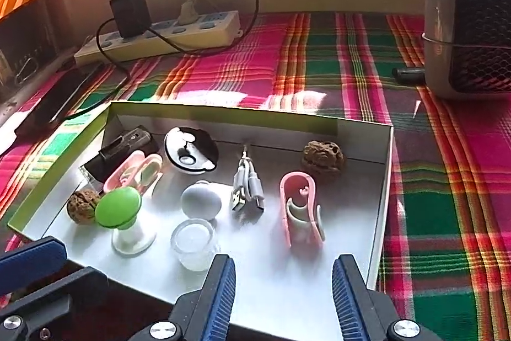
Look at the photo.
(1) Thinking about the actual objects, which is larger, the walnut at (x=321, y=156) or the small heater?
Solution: the small heater
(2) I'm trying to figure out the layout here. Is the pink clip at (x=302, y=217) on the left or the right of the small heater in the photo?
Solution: left
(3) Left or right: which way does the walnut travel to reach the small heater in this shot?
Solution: right
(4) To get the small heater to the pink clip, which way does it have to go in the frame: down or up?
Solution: down
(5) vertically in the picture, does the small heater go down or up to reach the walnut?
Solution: down
